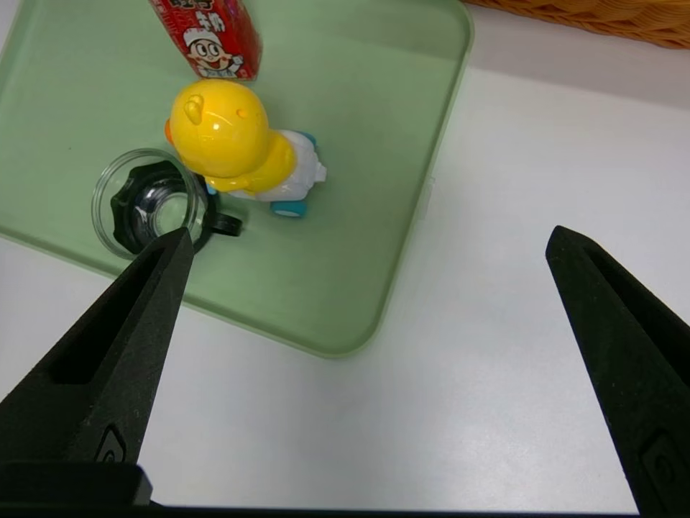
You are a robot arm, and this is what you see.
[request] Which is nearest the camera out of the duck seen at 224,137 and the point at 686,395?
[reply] The point at 686,395 is in front.
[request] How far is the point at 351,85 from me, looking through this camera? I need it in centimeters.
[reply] Around 34.5 centimeters.
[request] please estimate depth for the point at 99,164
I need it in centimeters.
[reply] It's about 37.2 centimeters away.
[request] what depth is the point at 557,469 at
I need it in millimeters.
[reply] 291 millimeters.
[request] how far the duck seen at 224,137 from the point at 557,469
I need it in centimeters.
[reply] Estimated: 27.8 centimeters.
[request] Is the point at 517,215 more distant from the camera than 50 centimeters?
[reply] No.
